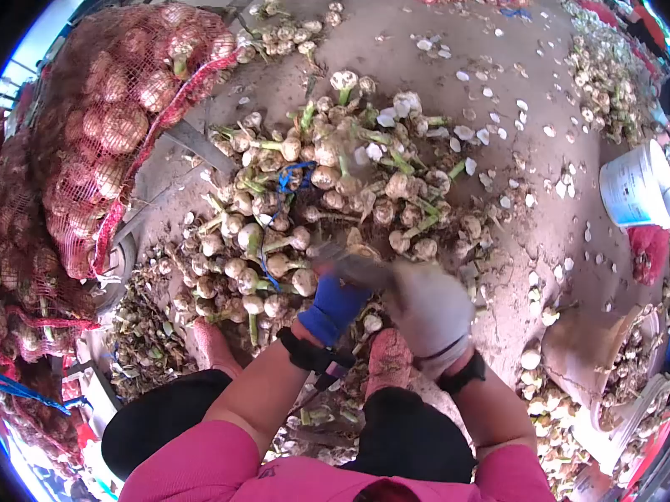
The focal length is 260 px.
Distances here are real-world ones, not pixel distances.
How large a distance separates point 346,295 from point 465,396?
0.204 metres

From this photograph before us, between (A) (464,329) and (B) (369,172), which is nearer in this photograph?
(A) (464,329)

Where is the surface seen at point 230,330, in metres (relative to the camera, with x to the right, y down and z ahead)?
(-0.264, 0.197, 0.586)

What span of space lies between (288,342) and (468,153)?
1.846 feet

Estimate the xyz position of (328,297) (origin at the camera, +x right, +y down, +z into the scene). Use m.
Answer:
(-0.009, 0.060, 0.333)

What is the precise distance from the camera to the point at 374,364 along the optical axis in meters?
0.502

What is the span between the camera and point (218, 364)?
1.705ft

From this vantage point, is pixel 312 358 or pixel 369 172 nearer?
pixel 312 358

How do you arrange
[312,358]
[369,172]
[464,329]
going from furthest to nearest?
[369,172], [312,358], [464,329]

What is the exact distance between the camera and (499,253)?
1.682 ft

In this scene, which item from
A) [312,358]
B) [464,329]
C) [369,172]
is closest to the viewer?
[464,329]

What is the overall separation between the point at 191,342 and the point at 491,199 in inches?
34.35

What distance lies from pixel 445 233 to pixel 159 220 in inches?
30.98

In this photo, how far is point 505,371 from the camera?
0.490 m

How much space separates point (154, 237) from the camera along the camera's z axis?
638 millimetres

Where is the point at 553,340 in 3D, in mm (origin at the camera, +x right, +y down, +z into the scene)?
(526, 213, 425)

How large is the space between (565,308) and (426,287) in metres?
0.548

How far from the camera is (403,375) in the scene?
0.478 metres

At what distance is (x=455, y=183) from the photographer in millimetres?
512

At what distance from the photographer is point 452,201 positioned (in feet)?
1.769

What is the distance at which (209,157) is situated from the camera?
18.53 inches

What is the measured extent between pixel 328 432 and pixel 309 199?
1.886 feet
